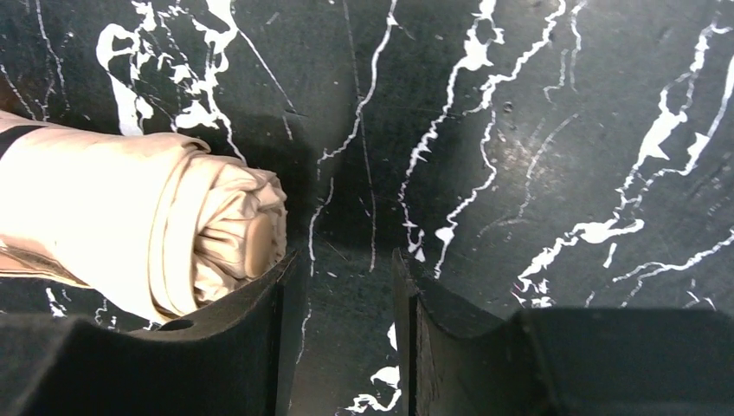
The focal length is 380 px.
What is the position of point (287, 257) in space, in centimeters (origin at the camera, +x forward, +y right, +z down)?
(13.0, -2.8, 1.6)

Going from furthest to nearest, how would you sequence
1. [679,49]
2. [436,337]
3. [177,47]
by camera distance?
[177,47]
[679,49]
[436,337]

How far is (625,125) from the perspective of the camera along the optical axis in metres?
0.12

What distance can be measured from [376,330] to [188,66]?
0.14 metres

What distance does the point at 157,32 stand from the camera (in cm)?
13.7

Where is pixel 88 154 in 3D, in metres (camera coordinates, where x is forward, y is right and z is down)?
(0.128, -0.096, -0.020)

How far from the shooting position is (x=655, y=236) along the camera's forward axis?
5.39 inches

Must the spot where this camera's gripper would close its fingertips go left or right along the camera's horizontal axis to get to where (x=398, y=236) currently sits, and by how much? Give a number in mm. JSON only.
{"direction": "right", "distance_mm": 21}

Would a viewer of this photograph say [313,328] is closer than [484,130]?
No

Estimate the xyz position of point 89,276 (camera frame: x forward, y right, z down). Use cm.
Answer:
(12.6, -9.5, 2.2)

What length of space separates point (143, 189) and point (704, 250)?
197 millimetres

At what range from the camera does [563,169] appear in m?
0.13

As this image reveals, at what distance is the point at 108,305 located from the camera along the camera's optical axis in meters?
0.23

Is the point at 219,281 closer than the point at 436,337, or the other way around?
the point at 436,337

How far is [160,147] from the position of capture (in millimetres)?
127

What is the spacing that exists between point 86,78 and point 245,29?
7.7 cm

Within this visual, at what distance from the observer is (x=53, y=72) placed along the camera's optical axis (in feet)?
0.51

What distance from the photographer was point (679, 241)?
13.6cm

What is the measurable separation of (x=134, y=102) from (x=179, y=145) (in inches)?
1.88

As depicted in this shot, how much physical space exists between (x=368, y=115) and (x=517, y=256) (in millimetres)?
82

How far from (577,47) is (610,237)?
0.234 feet

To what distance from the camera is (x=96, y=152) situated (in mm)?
128

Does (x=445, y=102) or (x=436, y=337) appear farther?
(x=445, y=102)

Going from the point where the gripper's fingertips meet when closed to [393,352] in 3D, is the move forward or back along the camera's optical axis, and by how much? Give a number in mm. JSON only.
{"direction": "forward", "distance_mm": 46}

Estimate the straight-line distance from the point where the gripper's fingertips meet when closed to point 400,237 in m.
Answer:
0.03

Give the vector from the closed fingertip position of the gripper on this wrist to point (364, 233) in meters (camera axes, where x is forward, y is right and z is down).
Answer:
(0.013, 0.007, -0.008)

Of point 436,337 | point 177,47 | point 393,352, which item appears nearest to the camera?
point 436,337
